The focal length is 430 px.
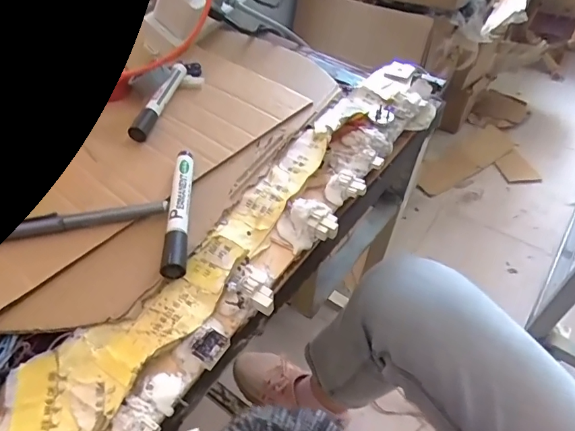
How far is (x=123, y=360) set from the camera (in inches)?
11.20

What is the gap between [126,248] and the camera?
0.343 metres

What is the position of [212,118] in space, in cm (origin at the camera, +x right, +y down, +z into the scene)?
(-7.9, -10.2, 45.5)

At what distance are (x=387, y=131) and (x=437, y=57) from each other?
3.501 feet

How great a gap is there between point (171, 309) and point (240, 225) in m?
0.092

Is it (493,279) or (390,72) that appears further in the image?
(493,279)

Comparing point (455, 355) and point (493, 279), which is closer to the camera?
point (455, 355)

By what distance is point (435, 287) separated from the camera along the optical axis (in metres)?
0.417

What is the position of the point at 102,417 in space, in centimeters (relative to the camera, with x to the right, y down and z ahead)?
(-11.2, 12.2, 26.1)

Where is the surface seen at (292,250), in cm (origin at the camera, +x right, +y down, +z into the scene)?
(0.4, 2.9, 35.0)

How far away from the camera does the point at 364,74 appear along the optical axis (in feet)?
1.914

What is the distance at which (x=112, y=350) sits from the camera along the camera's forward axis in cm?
28.8

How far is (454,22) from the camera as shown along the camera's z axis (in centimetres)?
108.0

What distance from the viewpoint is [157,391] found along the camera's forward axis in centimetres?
27.2

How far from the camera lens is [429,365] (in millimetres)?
405

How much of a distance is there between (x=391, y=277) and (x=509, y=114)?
168.8cm

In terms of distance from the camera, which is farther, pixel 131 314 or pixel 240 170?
pixel 240 170

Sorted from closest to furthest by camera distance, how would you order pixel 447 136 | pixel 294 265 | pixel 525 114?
pixel 294 265, pixel 447 136, pixel 525 114

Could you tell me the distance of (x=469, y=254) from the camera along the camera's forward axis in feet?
4.500

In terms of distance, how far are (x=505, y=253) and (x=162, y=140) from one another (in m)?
1.252

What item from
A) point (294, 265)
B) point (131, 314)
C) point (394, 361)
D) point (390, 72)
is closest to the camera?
point (131, 314)

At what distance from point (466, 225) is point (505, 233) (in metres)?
0.127

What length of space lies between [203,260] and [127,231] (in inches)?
2.81
